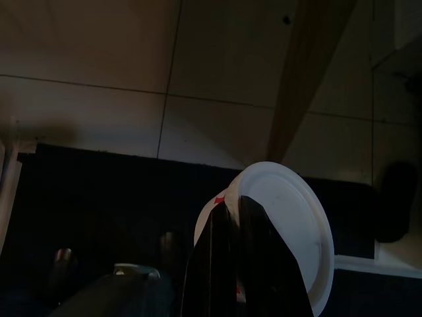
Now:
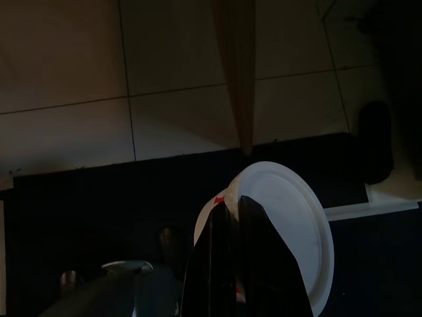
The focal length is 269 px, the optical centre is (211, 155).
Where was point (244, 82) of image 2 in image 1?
[294, 118]
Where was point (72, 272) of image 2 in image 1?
[68, 250]
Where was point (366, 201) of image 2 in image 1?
[372, 257]
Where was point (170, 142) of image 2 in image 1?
[195, 149]
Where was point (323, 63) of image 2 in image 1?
[362, 111]
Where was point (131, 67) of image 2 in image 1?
[176, 67]
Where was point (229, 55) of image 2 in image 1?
[290, 92]
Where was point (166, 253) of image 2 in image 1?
[164, 257]
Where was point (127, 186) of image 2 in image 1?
[143, 181]
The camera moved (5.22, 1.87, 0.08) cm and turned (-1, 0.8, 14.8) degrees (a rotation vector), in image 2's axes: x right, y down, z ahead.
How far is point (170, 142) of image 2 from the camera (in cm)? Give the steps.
Same point in image 1: (195, 149)
Lens distortion: small
Corrected for the turn = (195, 149) rotated by (1, -0.8, -14.8) degrees = (190, 149)
Disparity in x = 190 - 170 = 20 px
Pixels from centre = 190 - 211 = -21 px
Depth = (focal length * move right - pixels from centre * move ahead) / disparity = (269 * 5.22 - (-21) * 0.08) / 20 = (1404.18 - (-1.68)) / 20 = 1405.86 / 20 = 70.3 cm
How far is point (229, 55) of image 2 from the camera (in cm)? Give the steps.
Same point in image 1: (290, 92)
Lens distortion: small
Corrected for the turn = (290, 92) rotated by (1, -0.8, -14.8) degrees = (267, 70)
Disparity in x = 267 - 229 = 38 px
Pixels from centre = 267 - 211 = 56 px
Depth = (focal length * move right - pixels from centre * move ahead) / disparity = (269 * 5.22 - 56 * 0.08) / 38 = (1404.18 - 4.48) / 38 = 1399.7 / 38 = 36.8 cm
